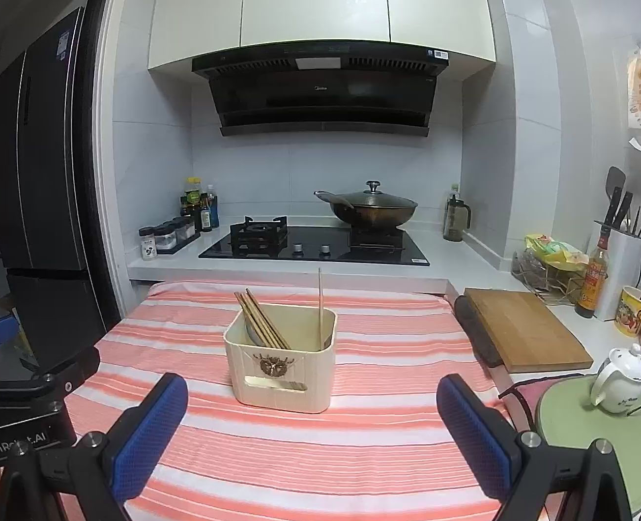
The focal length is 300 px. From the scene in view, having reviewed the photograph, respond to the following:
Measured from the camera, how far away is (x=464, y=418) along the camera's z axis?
88 mm

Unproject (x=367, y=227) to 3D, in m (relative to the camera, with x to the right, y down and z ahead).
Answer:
(0.158, -0.111, 1.007)

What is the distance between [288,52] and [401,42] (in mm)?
373

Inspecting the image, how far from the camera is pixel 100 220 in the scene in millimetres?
766

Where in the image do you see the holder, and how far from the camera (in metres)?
[280, 369], 0.400 metres

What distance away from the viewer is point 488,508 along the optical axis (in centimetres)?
23.7

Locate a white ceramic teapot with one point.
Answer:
(621, 380)

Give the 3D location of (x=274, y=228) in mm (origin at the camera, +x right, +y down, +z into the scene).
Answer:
(-169, -117, 1094)

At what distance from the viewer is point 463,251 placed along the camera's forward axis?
1.06 metres

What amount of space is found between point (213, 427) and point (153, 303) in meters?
0.51

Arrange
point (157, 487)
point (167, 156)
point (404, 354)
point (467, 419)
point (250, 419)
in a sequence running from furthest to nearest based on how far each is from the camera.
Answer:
1. point (167, 156)
2. point (404, 354)
3. point (250, 419)
4. point (157, 487)
5. point (467, 419)

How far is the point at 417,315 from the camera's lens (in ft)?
2.35

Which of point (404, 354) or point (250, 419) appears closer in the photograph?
point (250, 419)

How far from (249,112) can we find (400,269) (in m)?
0.85

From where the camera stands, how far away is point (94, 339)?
0.94 metres

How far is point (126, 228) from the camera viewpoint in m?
0.87

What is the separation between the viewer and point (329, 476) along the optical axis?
0.32 m

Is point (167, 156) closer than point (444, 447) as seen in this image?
No

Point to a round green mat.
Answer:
[611,429]

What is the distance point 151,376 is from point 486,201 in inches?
45.84
